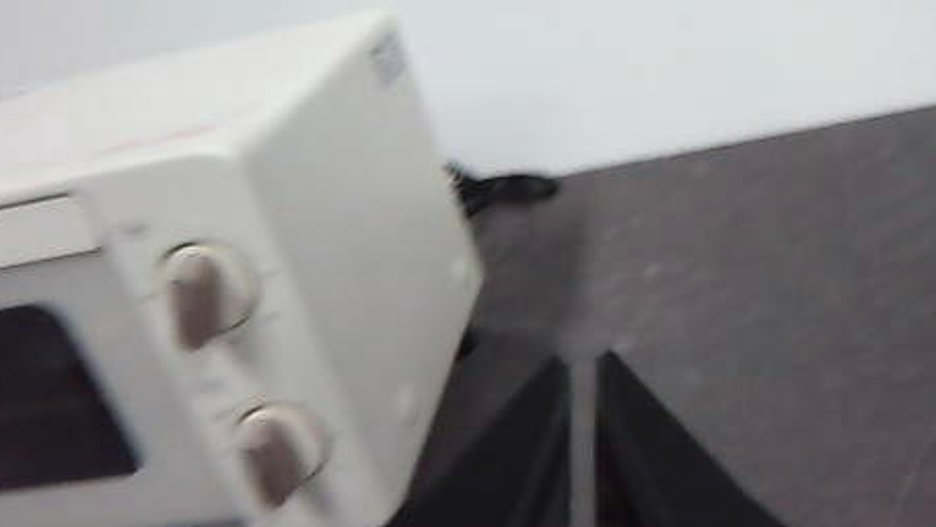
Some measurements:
the cream-white Toshiba toaster oven at pixel (x=194, y=266) z-depth: 33.4 cm
hand lateral shift for the cream-white Toshiba toaster oven at pixel (x=194, y=266): left 13.8 cm
